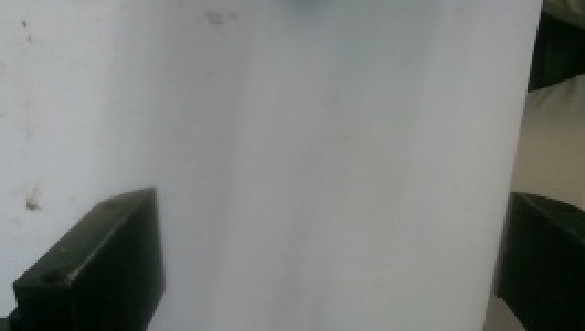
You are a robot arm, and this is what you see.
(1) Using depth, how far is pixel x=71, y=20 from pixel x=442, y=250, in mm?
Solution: 232 mm
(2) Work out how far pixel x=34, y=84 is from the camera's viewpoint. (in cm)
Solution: 25.9 cm
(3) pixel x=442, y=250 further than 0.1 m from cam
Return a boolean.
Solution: True
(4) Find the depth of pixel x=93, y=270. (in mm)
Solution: 73 mm
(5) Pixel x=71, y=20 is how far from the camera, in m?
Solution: 0.256 m
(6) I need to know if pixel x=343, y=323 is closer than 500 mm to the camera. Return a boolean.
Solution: True
